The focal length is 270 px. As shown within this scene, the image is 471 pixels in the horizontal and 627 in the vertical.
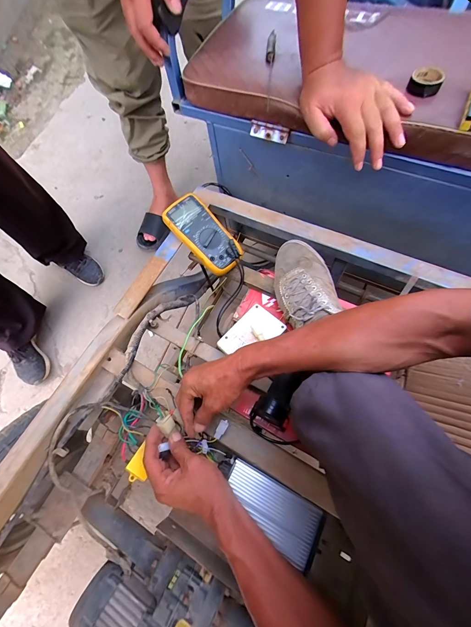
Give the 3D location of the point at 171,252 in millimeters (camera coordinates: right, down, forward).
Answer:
(-134, -128, 564)

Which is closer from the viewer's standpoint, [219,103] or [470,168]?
[470,168]

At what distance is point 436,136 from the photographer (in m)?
0.37

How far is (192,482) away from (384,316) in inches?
13.00

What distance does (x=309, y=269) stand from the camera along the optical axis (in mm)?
489

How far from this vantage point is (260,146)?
0.51 m

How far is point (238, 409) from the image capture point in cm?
49.3

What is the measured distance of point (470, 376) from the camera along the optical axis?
421 mm

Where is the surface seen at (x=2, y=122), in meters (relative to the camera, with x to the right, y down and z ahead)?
(-1.154, -0.943, 1.325)

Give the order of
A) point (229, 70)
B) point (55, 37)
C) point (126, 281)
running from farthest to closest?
point (55, 37)
point (126, 281)
point (229, 70)

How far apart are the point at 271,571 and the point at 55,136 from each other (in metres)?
1.69

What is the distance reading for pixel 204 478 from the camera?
0.38m

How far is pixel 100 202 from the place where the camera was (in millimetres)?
1163

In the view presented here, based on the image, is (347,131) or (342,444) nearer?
(342,444)

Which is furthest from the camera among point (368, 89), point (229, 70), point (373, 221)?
point (373, 221)

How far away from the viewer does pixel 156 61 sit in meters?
0.47

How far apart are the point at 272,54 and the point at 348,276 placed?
497 millimetres

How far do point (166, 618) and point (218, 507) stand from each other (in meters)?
0.35

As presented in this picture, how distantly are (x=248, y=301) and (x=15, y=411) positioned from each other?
36.12 inches

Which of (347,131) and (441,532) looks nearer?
(441,532)

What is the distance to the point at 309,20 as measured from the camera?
1.144 ft

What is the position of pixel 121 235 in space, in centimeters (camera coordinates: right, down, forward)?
(-47.5, -32.5, 112.1)

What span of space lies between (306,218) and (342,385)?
43.0 centimetres
